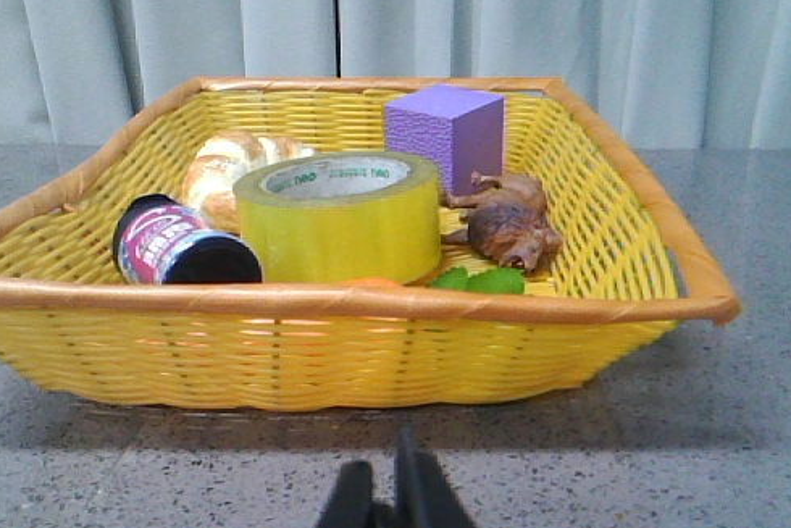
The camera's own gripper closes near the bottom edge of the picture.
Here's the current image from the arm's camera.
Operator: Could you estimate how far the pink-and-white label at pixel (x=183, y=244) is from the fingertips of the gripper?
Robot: 24.8 cm
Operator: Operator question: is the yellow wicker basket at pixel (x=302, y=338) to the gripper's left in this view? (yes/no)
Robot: yes
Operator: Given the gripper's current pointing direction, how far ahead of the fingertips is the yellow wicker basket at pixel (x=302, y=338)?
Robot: 15.0 cm
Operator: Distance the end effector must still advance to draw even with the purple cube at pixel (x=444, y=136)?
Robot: 41.4 cm
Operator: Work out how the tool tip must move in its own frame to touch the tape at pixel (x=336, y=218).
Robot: left 2.4 cm, down 2.6 cm and forward 27.3 cm
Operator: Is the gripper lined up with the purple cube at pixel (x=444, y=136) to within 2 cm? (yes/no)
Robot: no
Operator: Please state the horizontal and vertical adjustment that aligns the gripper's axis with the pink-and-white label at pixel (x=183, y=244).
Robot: left 8.8 cm and down 2.6 cm
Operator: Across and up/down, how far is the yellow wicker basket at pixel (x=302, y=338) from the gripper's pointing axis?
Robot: left 2.9 cm and down 3.5 cm
